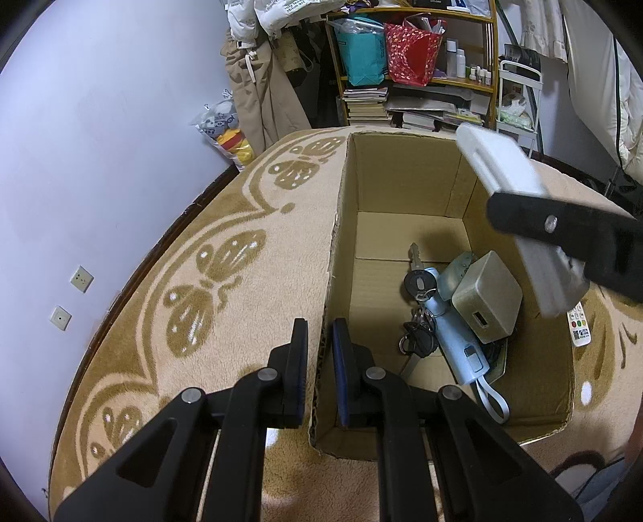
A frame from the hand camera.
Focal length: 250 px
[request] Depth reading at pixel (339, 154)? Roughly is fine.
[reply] 41 cm, roughly.
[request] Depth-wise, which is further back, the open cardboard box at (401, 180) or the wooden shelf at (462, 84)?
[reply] the wooden shelf
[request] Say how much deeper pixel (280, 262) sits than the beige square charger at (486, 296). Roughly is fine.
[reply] 16 cm farther.
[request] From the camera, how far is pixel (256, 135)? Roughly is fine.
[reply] Depth: 98 cm.
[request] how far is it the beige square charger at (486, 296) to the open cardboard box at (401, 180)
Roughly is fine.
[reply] Roughly 16 cm in a straight line.
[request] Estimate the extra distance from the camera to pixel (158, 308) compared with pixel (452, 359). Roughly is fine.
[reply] Pixel (158, 308) sits 12 cm further back.
